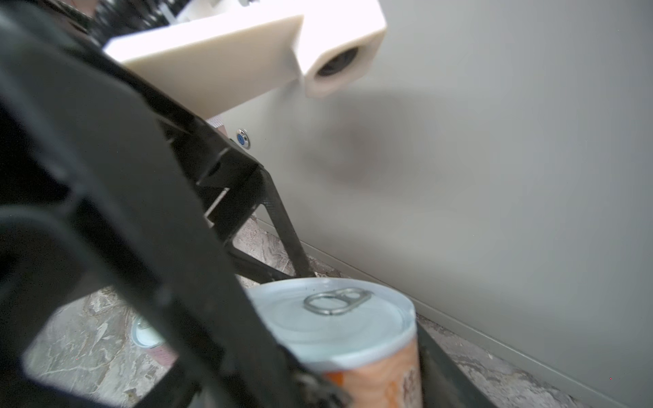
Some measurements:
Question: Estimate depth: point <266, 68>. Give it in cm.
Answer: 8.9cm.

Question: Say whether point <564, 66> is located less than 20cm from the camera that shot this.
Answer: Yes

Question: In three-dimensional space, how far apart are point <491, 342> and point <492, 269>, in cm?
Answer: It's about 8.8cm.

